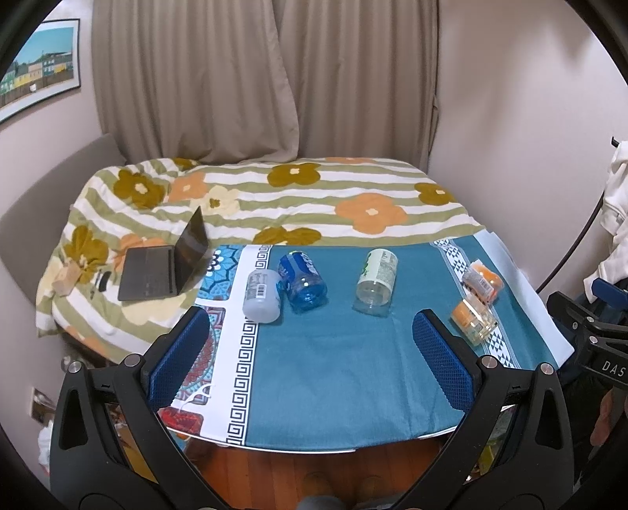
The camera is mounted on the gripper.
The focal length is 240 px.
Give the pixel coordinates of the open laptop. (165, 263)
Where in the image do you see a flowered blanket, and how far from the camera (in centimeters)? (274, 195), 106.8 centimeters
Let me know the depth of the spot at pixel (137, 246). 80.6 centimeters.
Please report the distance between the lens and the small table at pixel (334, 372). 32.0 centimeters.
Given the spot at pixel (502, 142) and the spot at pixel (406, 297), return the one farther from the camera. The spot at pixel (502, 142).
